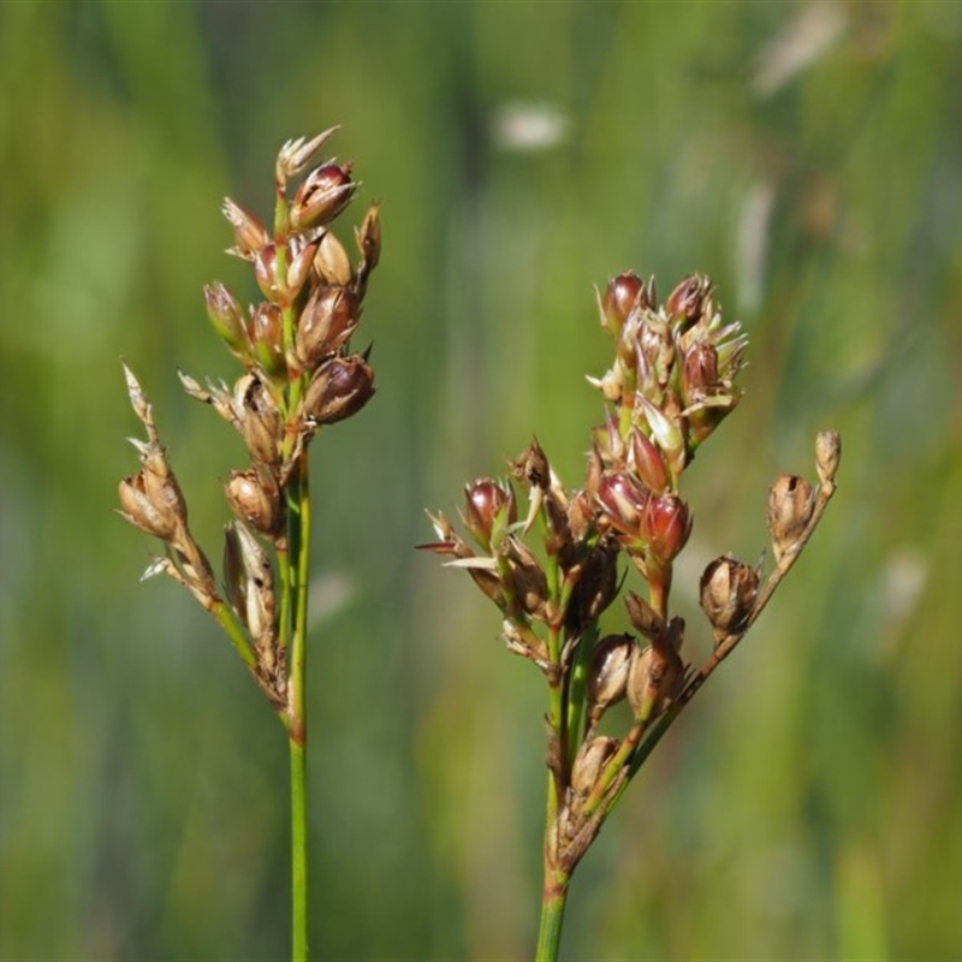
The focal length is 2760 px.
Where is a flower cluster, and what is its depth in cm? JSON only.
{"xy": [610, 528], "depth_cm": 11.4}
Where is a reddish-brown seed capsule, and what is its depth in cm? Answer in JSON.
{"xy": [728, 594], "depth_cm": 11.3}
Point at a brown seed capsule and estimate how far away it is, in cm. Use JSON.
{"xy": [249, 582], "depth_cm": 11.5}
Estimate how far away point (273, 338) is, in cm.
11.5
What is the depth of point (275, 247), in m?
0.115
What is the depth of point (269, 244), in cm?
11.7
